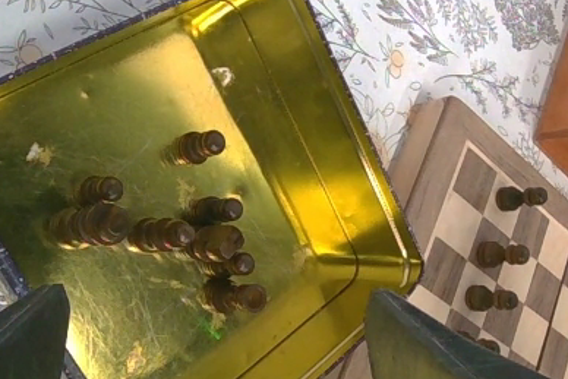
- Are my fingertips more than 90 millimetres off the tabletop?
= yes
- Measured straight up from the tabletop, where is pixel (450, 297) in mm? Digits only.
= 23
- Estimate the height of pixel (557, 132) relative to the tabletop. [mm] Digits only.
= 18
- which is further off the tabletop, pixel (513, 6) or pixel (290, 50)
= pixel (290, 50)
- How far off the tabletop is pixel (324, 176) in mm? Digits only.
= 23
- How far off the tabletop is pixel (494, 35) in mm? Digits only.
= 0
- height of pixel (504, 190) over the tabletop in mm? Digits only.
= 28
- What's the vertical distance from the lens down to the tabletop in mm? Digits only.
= 275
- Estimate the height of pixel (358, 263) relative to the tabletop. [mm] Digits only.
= 20
